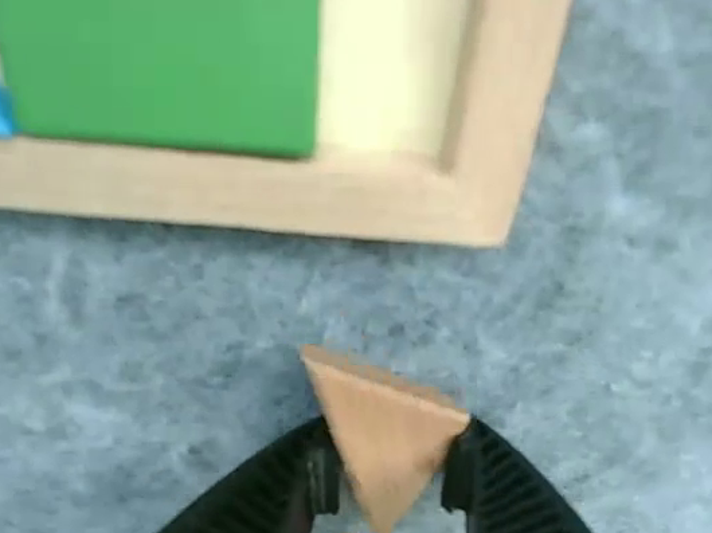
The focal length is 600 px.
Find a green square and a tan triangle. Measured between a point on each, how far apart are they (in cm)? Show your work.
Green square: pixel (203, 74), depth ≈ 7.0 cm
Tan triangle: pixel (406, 419), depth ≈ 10.5 cm
Offset across the image ≈ 5.1 cm
Depth offset = 10.5 - 7.0 = 3.5 cm
Distance = sqrt(offset across the image^2 + depth offset^2) = sqrt(5.1^2 + 3.5^2) = 6.2 cm
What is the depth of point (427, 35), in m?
0.073
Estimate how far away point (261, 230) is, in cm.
9.1
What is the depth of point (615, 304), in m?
0.102
